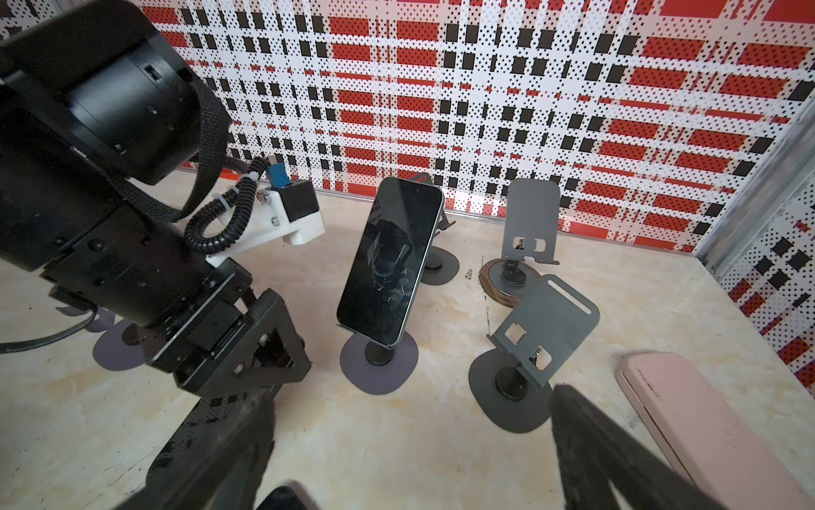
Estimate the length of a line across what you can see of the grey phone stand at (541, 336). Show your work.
True span ≈ 14.2 cm
Edge pixels: (492, 421), (570, 286)
Span in the image = √((570 − 492)² + (421 − 286)²) = 156 px
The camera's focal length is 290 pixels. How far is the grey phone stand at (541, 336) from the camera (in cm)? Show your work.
Depth = focal length × true span / span in the image = 290 × 14.2 / 156 = 26.4 cm
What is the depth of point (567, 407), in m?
0.085
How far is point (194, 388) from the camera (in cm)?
16.3
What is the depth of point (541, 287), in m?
0.264
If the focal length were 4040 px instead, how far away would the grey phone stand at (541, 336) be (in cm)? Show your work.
Depth = focal length × true span / span in the image = 4040 × 14.2 / 156 = 367.7 cm
